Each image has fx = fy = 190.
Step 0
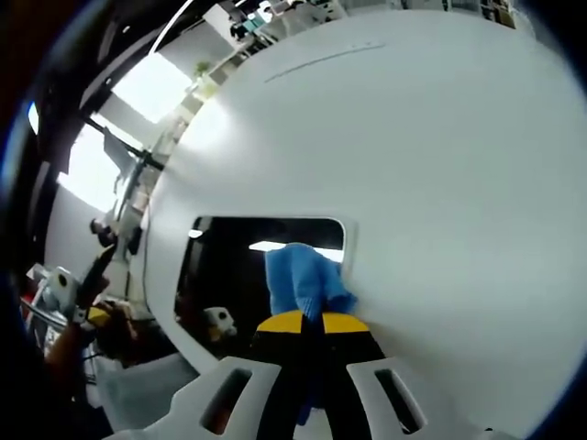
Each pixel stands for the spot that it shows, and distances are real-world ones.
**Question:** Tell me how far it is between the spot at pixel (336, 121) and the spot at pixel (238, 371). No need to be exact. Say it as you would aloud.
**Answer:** Twenty-three centimetres

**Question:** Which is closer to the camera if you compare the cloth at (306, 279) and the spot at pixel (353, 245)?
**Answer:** The cloth at (306, 279)

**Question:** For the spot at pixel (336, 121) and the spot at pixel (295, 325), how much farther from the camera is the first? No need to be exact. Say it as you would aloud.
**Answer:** Eleven centimetres

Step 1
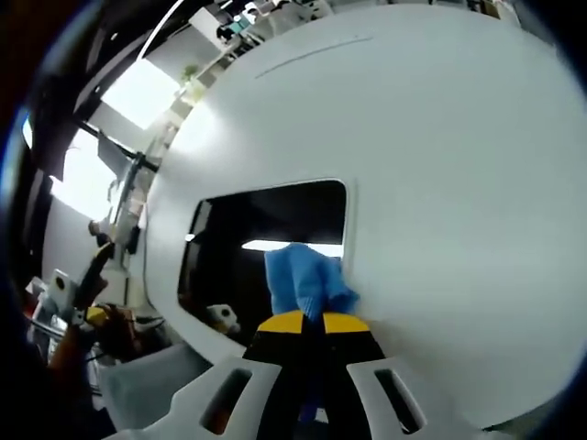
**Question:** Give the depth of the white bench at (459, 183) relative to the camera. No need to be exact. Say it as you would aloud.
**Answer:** Eleven centimetres

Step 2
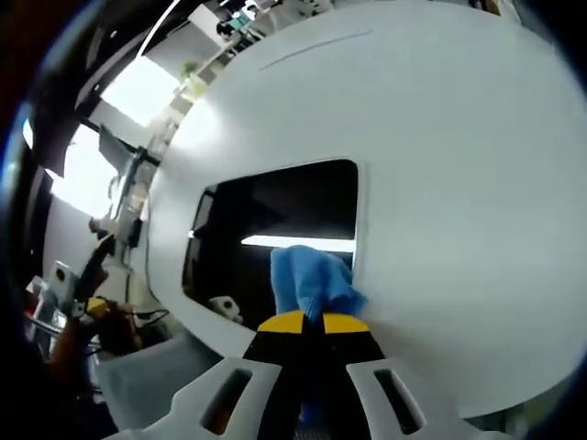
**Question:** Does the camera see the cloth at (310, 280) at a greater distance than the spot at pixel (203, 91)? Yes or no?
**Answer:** No

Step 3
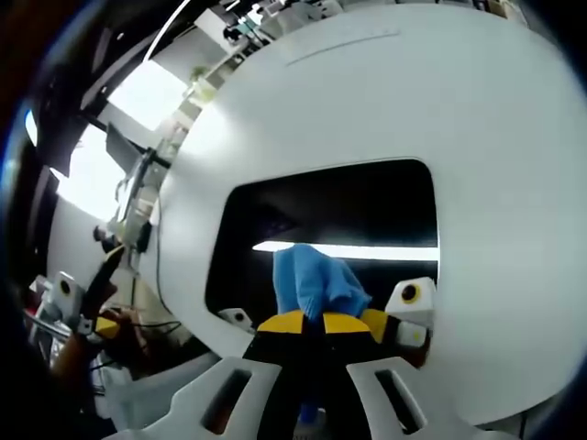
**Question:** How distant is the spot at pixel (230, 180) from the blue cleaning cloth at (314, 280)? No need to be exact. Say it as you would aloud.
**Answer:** Twenty-one centimetres

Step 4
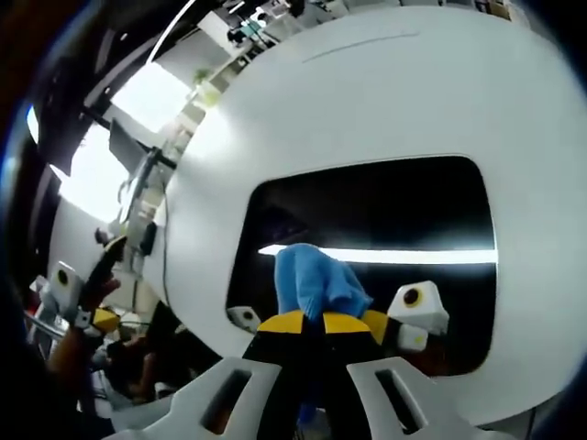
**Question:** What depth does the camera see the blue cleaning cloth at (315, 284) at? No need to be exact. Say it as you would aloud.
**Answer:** Eleven centimetres

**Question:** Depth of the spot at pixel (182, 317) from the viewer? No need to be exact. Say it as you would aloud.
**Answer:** Twenty-three centimetres

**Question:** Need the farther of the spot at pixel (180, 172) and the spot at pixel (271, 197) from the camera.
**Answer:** The spot at pixel (180, 172)

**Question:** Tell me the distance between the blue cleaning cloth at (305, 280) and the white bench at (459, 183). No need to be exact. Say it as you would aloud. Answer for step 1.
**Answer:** Thirteen centimetres

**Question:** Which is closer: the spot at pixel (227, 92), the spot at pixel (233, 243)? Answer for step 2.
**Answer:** The spot at pixel (233, 243)

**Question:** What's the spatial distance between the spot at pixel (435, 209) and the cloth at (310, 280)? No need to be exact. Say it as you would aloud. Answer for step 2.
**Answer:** Ten centimetres

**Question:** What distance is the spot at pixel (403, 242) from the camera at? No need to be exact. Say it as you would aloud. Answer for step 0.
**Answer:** Twelve centimetres

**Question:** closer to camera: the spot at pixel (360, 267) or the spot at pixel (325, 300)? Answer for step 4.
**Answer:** The spot at pixel (325, 300)

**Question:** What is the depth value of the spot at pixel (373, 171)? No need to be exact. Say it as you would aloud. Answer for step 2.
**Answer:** Fifteen centimetres

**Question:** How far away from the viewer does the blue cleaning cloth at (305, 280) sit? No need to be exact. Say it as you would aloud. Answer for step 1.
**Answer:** Eleven centimetres

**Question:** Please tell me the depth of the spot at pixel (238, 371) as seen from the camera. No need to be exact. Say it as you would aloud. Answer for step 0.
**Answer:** Five centimetres

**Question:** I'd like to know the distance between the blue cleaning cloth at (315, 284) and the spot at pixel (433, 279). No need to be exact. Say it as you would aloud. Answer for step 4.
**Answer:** Seven centimetres

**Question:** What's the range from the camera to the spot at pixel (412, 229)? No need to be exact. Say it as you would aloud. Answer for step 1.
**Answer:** Twelve centimetres

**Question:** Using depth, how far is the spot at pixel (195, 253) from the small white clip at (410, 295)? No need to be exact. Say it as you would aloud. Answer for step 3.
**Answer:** Twenty-seven centimetres

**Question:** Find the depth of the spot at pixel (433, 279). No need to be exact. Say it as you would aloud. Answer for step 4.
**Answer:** Ten centimetres

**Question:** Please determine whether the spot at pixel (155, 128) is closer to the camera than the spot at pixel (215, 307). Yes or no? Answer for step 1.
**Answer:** No

